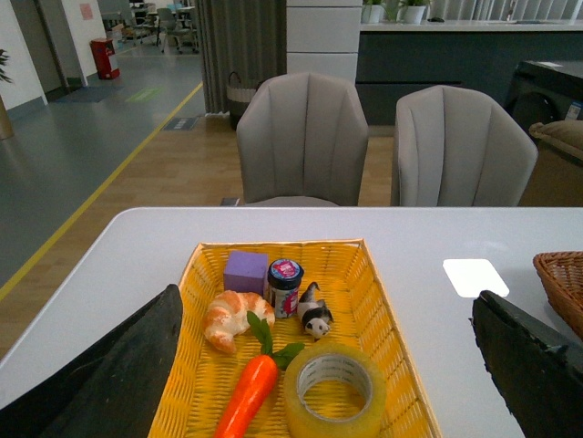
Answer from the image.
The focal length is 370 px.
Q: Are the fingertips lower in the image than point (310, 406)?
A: No
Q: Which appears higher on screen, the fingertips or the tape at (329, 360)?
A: The fingertips
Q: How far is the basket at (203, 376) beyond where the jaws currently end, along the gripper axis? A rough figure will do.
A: 22 centimeters
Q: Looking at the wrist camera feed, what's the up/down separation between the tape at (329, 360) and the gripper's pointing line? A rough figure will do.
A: Down: 29 centimeters
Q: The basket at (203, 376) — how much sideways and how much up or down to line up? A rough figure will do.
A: Left: 12 centimeters, then down: 32 centimeters
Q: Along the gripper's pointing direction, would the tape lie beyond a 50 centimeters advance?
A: No
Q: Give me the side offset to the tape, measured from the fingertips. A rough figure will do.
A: Right: 4 centimeters
